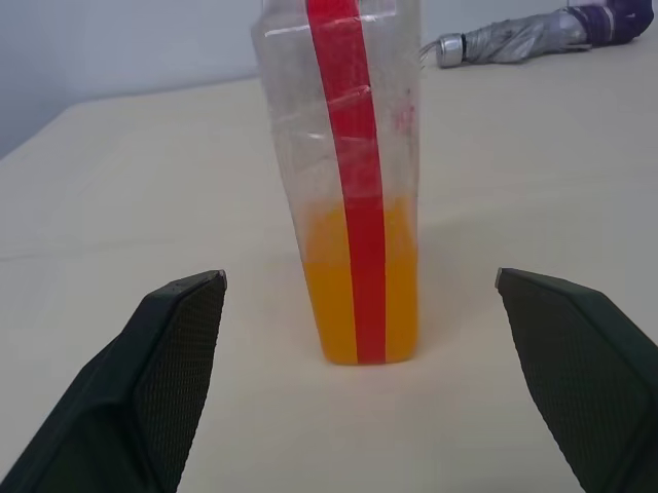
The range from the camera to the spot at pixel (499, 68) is 0.459 m.
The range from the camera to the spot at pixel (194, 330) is 0.079 m.
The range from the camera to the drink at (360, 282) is 0.147 m.
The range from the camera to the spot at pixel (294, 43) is 0.109 m.
